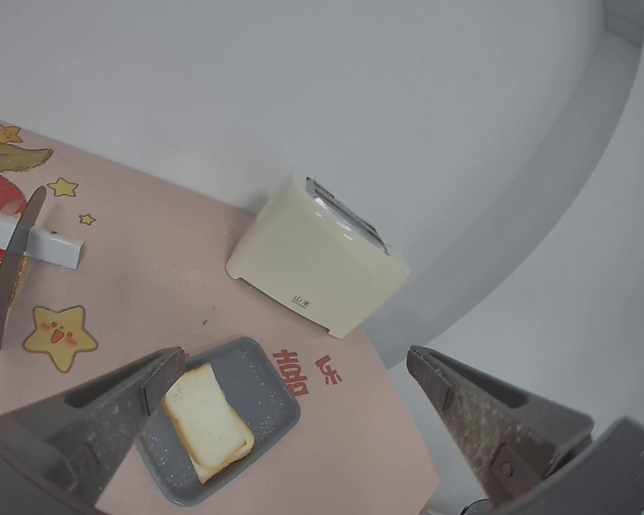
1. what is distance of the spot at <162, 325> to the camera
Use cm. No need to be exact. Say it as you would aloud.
Twenty centimetres
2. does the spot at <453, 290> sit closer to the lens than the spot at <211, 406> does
No
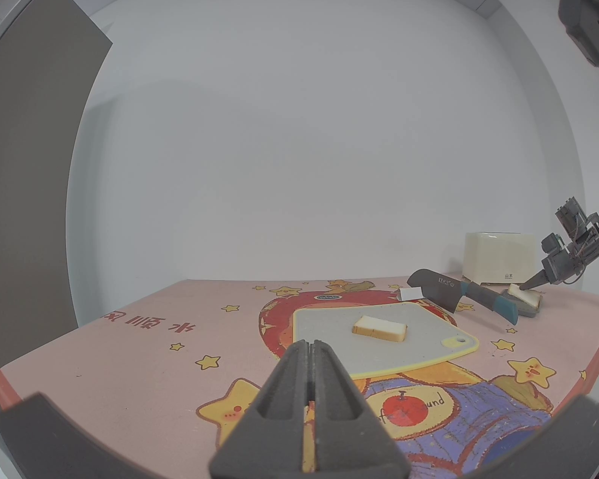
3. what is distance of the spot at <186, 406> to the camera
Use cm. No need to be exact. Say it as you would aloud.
Thirteen centimetres
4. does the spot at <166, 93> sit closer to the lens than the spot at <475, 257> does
No
